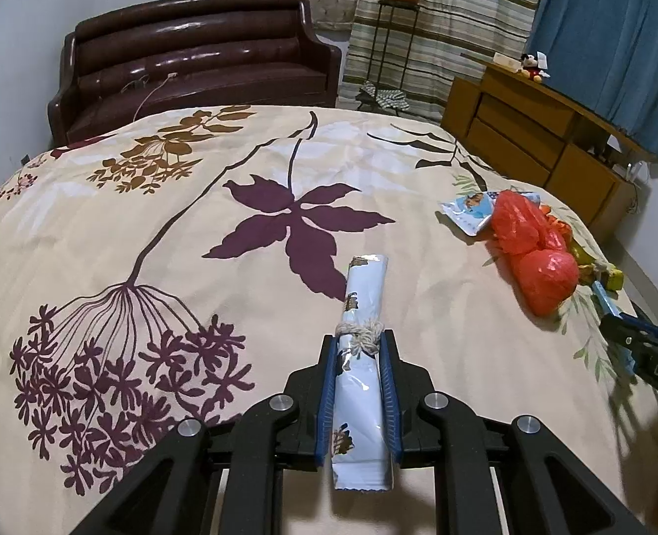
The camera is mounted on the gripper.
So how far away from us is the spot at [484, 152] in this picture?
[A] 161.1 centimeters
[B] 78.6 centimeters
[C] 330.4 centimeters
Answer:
[A] 161.1 centimeters
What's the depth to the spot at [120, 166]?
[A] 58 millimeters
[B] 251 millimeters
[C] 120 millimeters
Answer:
[B] 251 millimeters
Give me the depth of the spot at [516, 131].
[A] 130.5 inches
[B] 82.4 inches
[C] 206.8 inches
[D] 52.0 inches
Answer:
[D] 52.0 inches
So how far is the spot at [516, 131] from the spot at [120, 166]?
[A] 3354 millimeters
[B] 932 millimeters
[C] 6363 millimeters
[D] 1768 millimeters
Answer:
[D] 1768 millimeters
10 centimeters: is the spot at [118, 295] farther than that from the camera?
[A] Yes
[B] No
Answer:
[A] Yes
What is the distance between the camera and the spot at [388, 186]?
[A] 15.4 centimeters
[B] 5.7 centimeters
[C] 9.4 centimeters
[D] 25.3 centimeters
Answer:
[D] 25.3 centimeters
